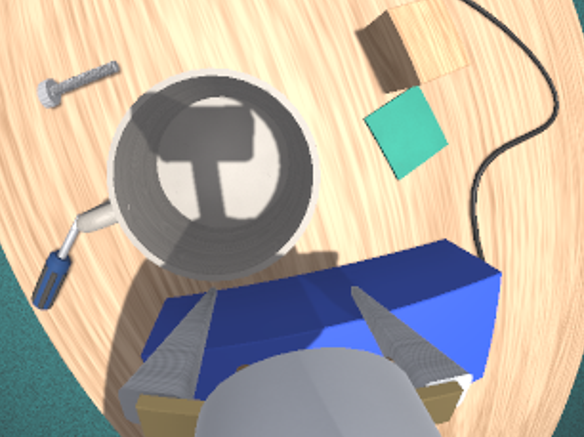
Looking through the camera, the bolt @ [54, 90] is about 157 mm away.
The tile @ [407, 132] appears at a camera distance of 206 mm.
The screwdriver @ [54, 273] has a depth from the camera of 180 mm.
The box @ [329, 315] is at a depth of 169 mm.
A string stretched from the screwdriver @ [54, 273] to the box @ [329, 315] would measure 181 mm.
